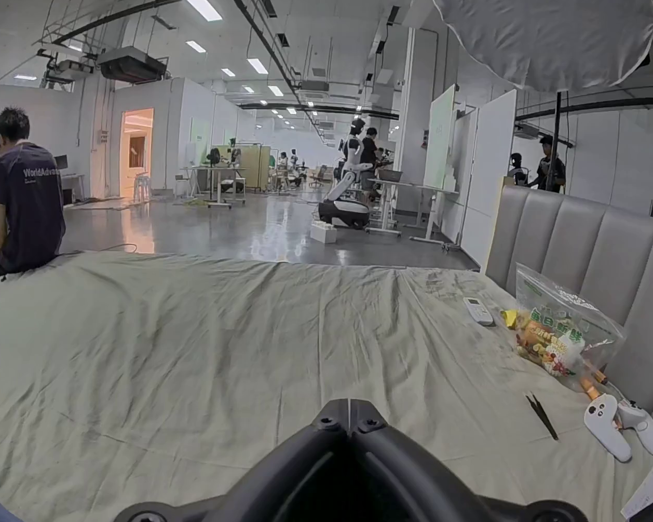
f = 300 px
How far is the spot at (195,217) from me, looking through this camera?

~442 cm

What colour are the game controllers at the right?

White

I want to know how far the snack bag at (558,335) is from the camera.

~42 cm

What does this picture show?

A wide sheet-covered surface with a few small items on its right side, and a large open workspace with people and equipment behind it.

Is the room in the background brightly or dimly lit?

Brightly lit

